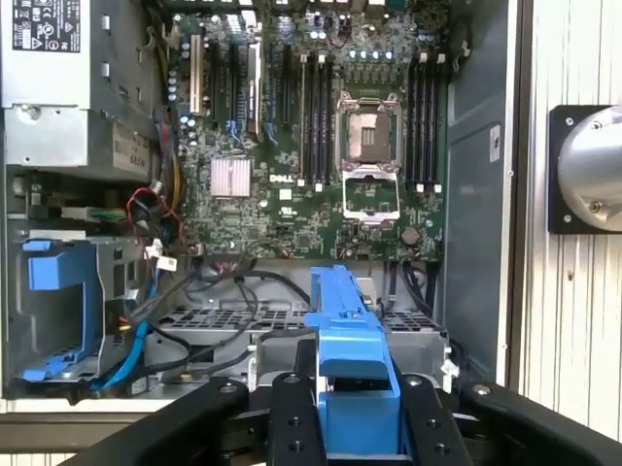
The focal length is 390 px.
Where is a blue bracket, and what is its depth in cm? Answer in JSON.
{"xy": [360, 421], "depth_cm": 10.3}
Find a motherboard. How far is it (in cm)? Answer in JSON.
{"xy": [309, 104], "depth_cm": 44.5}
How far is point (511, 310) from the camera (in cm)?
30.6
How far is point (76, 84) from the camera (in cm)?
29.4
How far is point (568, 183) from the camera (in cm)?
46.4
